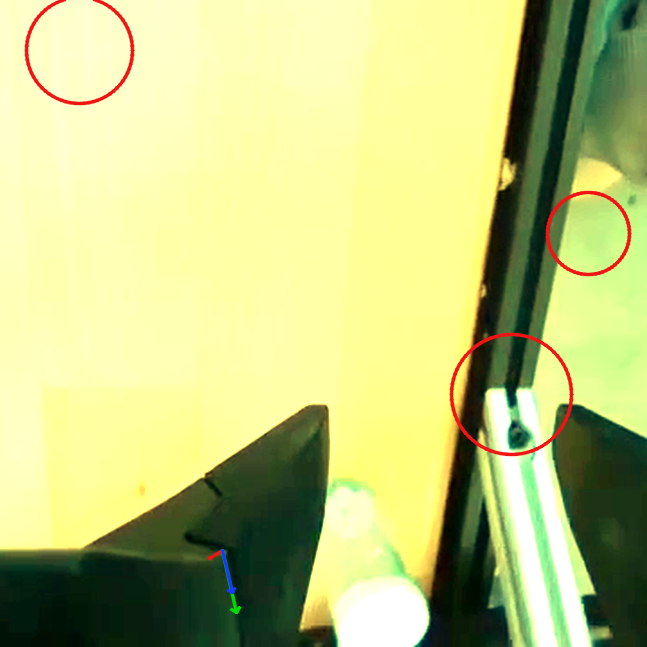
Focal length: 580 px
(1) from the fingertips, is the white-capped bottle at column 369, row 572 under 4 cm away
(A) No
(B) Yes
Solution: A
